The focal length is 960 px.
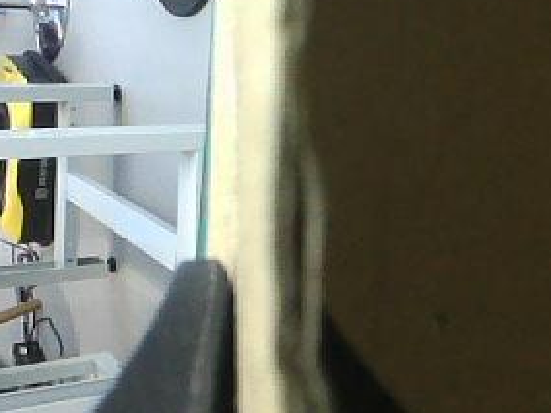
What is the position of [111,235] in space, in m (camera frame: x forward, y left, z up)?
(2.464, 0.419, -0.074)

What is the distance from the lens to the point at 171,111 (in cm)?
215.5

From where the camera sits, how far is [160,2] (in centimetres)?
215.0

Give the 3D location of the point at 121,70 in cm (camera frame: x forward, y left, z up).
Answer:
(240.2, 39.2, 34.3)

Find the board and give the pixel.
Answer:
[260, 146]

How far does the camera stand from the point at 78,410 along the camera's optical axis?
179.0 centimetres

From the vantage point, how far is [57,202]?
2.706 m

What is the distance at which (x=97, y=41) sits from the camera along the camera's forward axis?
2.536 m

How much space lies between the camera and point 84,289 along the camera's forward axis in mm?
2685

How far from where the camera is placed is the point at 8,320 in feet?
10.204

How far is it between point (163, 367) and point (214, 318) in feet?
0.035

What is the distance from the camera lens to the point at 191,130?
1.784 m
